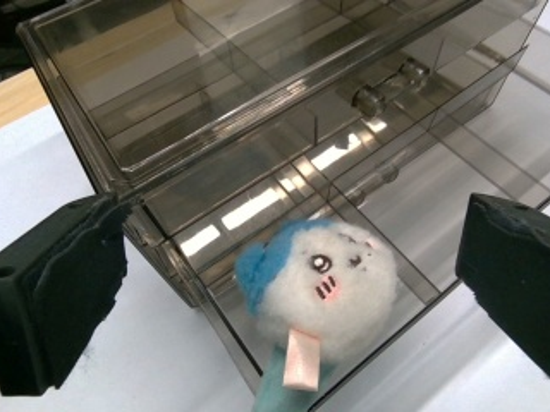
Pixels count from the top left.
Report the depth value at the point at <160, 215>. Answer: The point at <160, 215> sits about 131 millimeters away.
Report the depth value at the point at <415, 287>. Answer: The point at <415, 287> sits about 193 millimeters away.
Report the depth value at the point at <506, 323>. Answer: The point at <506, 323> sits about 82 millimeters away.
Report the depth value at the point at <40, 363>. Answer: The point at <40, 363> sits about 63 millimeters away.
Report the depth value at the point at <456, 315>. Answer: The point at <456, 315> sits about 184 millimeters away.
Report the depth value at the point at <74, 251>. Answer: The point at <74, 251> sits about 71 millimeters away.
